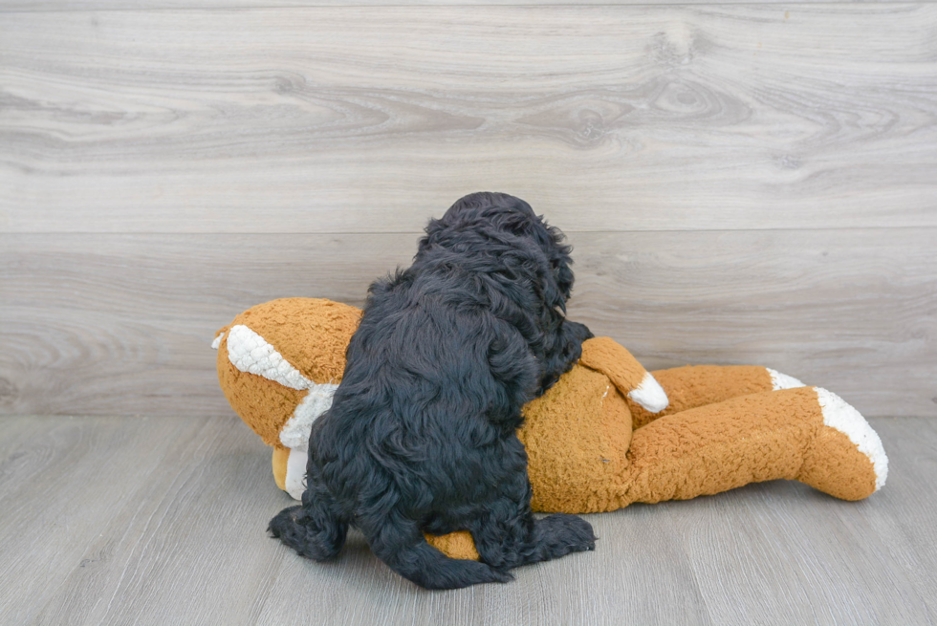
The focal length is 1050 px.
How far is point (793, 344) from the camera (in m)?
1.003
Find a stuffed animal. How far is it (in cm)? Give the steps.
Pixel: (576, 418)
Opposite edges: (222, 375), (886, 461)
Size in the image = √((886 - 222)² + (461 - 375)²) = 670 px
Physical size ≈ 53.8 cm
Distance = focal length × physical size / size in the image = 1050 × 53.8 / 670 = 84.3 cm
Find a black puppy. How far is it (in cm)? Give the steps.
Pixel: (447, 402)
Opposite edges: (393, 569), (516, 199)
Size in the image = √((516 - 393)² + (569 - 199)²) = 390 px
Physical size ≈ 28.0 cm
Distance = focal length × physical size / size in the image = 1050 × 28.0 / 390 = 75.4 cm
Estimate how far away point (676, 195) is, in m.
0.963
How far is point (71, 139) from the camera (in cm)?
98.3
